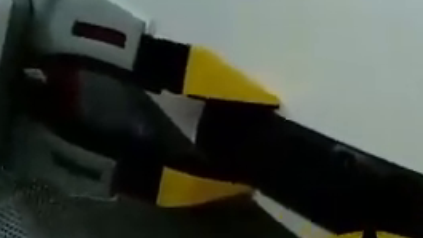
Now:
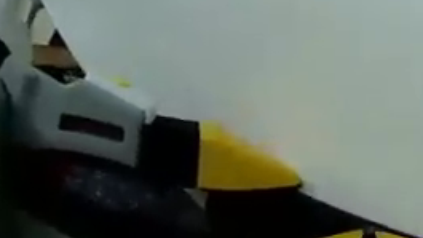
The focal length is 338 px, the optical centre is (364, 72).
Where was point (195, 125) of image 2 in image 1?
[186, 47]
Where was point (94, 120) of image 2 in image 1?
[102, 27]
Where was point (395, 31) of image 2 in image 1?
out of view
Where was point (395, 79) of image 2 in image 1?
[374, 19]
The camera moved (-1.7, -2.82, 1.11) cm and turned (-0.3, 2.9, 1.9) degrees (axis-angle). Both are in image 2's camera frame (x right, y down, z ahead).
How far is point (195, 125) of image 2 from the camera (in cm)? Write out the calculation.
Match in image 1: (186, 47)
Lens distortion: too large to triangulate
Estimated depth: about 10.8 cm
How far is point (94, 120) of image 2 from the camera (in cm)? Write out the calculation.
Match in image 1: (102, 27)
Lens distortion: too large to triangulate
Estimated depth: about 8.0 cm
